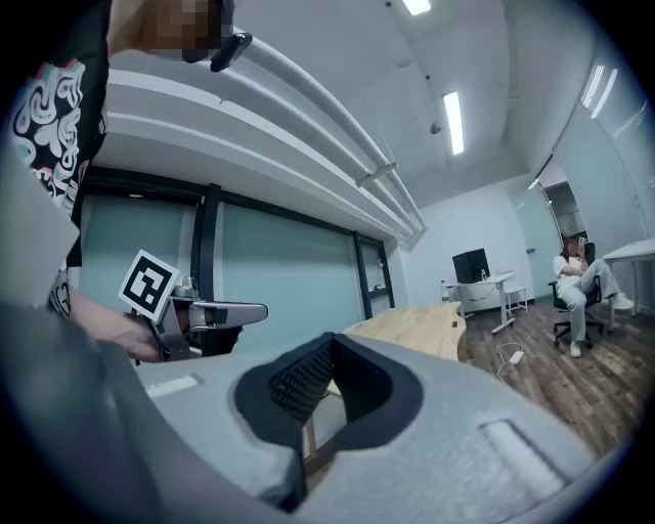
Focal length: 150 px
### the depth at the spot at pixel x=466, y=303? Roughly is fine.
2.5 metres.

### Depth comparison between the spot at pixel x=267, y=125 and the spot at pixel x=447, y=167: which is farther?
The spot at pixel x=447, y=167.

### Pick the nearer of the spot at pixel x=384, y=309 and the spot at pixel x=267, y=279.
The spot at pixel x=267, y=279.

